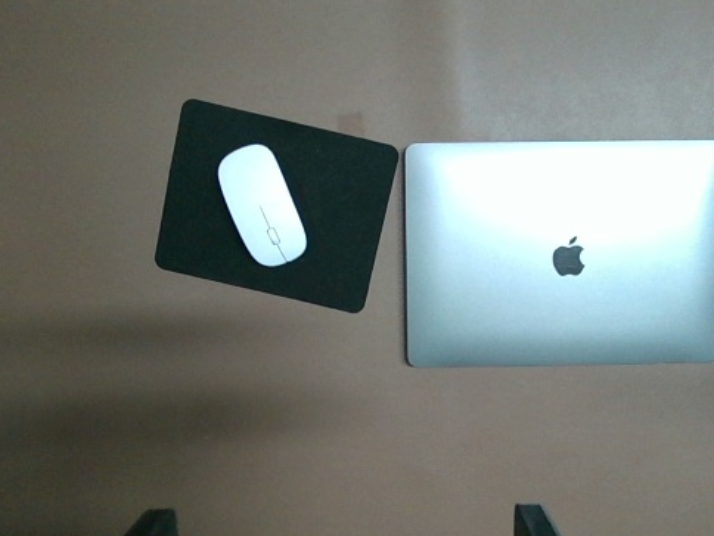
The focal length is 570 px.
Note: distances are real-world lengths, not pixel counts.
Please estimate how far point <160, 486> lies from point <288, 112>. Tell me briefly.
Somewhere around 0.39 m.
Estimate how far from the lens point <446, 371> is. Tell me briefly.
Close to 0.55 m.
Point <645, 355> from point <446, 371>, distance? Tell me briefly.
That's roughly 0.19 m.
Estimate depth: point <645, 355>. Tell me briefly.
About 0.54 m.
Using depth, how far is point <381, 89> from point <602, 253>? Tell me briefly.
I'd say 0.26 m.
